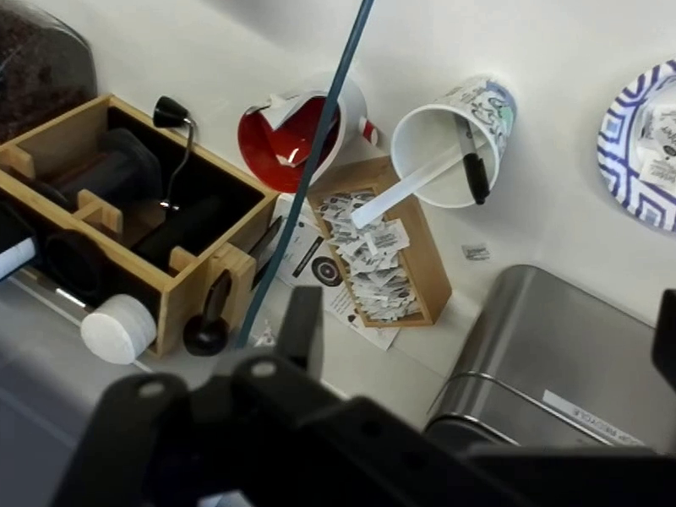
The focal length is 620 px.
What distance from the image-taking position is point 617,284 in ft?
1.940

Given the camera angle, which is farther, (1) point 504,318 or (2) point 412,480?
(1) point 504,318

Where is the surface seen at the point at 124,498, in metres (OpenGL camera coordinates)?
(-0.029, -0.033, -0.085)

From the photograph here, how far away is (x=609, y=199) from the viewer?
21.60 inches

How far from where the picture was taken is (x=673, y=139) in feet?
1.604

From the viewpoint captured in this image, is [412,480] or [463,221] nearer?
[412,480]

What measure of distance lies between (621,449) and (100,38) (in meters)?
0.775

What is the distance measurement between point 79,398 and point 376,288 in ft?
1.126

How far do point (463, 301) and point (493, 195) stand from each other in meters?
0.142

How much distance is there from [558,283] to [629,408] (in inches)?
5.54

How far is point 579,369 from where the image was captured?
0.529 meters

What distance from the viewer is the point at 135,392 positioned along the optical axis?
0.108m

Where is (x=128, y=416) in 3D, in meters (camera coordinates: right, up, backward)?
(-0.034, -0.026, -0.103)

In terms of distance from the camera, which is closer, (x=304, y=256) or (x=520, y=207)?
(x=520, y=207)

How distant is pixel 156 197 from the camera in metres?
0.791

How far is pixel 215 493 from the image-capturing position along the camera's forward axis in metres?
0.118

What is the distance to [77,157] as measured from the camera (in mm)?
753
